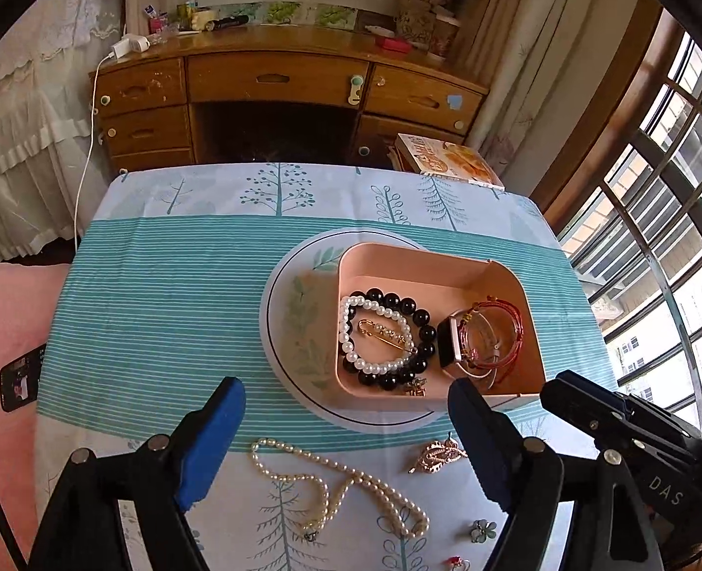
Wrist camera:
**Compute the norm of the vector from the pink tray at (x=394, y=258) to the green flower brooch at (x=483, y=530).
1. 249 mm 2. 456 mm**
1.

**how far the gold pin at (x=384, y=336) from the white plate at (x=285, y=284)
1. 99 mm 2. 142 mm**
1.

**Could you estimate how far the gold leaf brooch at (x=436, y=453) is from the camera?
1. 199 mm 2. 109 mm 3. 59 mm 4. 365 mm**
1.

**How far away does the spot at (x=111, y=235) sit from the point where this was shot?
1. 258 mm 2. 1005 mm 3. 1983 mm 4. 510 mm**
1.

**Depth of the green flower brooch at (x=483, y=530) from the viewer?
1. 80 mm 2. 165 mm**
2.

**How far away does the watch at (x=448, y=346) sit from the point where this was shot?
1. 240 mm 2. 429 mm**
1.

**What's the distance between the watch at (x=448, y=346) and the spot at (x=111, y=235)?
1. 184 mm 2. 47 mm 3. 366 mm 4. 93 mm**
3.

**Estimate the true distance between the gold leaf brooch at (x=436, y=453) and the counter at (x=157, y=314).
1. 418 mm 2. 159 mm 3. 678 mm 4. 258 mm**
4.

